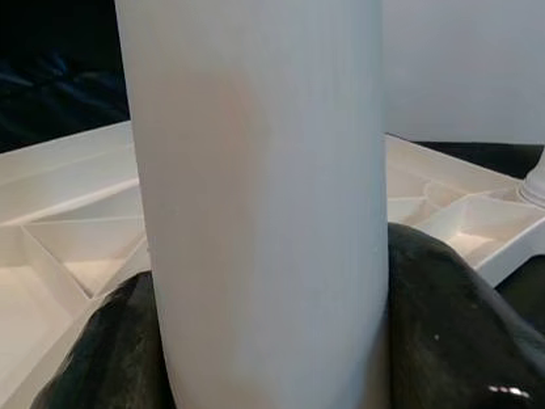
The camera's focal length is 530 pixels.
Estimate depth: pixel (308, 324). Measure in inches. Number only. 2.5
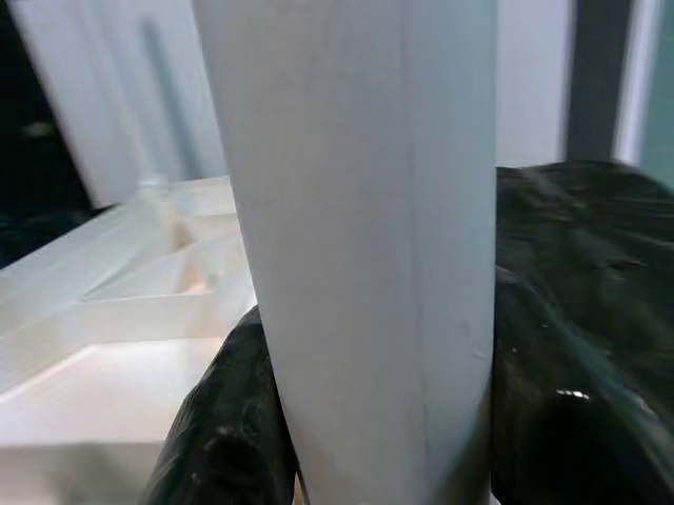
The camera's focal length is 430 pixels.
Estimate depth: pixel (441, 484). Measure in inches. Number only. 2.4
